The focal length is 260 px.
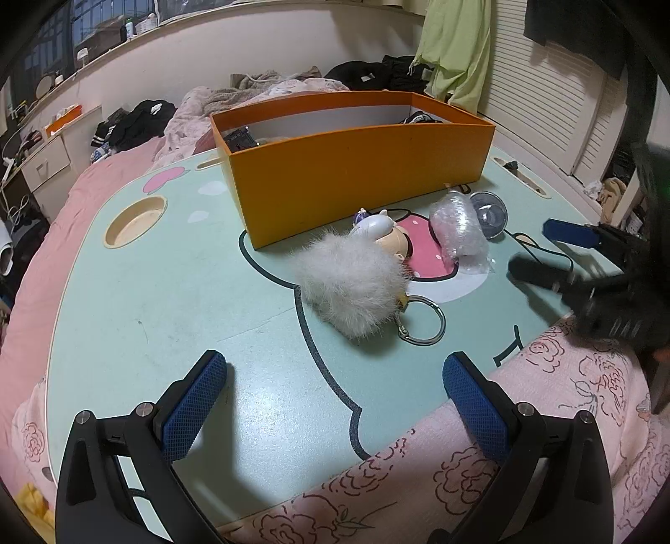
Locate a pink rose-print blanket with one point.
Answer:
[558, 380]

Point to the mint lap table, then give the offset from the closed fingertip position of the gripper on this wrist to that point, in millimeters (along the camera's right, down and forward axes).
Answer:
(168, 293), offset (-103, -26, 9)

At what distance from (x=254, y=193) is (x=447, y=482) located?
16.2 cm

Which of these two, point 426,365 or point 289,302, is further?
point 289,302

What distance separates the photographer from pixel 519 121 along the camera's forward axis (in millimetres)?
647

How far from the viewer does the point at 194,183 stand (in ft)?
0.725

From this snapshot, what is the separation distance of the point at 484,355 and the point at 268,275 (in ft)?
0.427

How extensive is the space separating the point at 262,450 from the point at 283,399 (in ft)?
0.085

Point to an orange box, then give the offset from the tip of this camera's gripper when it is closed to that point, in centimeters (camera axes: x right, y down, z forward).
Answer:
(356, 176), offset (1.6, -9.9, 2.1)

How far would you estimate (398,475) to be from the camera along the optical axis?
0.075m

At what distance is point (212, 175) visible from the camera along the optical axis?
22.9 centimetres

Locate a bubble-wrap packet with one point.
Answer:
(459, 230)

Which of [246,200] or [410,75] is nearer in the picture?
[246,200]

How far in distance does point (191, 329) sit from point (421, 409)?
124 mm

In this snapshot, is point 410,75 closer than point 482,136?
No

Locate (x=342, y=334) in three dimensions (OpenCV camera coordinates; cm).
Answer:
(0.5, 2.7, 12.6)

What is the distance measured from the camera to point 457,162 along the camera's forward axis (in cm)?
19.0

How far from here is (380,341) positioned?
0.404 ft

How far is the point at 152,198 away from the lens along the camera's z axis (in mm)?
209

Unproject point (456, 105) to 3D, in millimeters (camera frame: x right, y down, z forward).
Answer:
(498, -694, 763)

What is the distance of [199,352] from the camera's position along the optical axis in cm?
11.7

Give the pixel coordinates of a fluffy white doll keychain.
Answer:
[356, 280]

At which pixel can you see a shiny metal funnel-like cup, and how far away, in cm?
[488, 209], 15.6 cm
